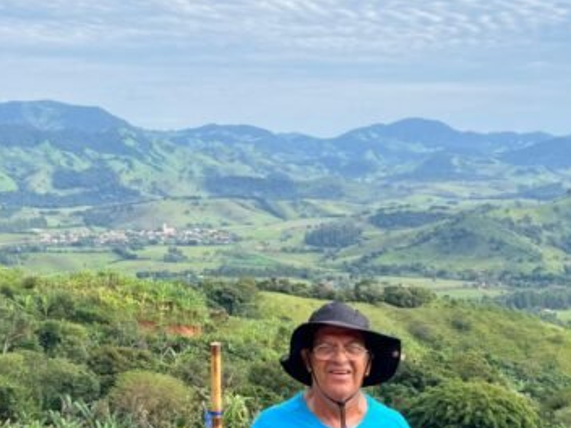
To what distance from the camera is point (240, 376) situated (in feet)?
133

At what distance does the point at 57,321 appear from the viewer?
4997 cm

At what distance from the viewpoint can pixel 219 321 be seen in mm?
64584

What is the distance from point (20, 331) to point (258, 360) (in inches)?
553

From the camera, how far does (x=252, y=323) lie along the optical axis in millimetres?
67071

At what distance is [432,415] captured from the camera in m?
37.7

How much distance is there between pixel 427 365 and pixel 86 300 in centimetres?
2409

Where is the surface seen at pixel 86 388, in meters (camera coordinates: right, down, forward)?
(-8.94, 7.86, 36.58)

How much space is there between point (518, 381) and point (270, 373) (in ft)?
97.6

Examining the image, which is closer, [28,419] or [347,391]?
[347,391]

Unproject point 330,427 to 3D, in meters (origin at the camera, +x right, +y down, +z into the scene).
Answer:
(0.23, 1.09, 4.20)

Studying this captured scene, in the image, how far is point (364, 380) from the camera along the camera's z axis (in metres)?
4.49

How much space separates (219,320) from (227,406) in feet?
173

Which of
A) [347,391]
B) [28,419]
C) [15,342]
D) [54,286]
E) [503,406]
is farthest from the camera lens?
[54,286]

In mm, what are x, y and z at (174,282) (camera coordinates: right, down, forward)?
(-10428, 6483, 77268)

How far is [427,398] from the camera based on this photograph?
3918 centimetres

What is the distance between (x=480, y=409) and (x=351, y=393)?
34124mm

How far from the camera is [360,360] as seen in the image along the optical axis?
431 centimetres

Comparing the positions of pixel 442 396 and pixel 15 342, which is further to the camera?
pixel 15 342

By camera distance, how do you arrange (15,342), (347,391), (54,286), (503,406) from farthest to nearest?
(54,286) > (15,342) > (503,406) > (347,391)

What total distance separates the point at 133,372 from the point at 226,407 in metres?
26.5

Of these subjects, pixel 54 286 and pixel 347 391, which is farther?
pixel 54 286

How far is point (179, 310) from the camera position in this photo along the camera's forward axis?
2489 inches
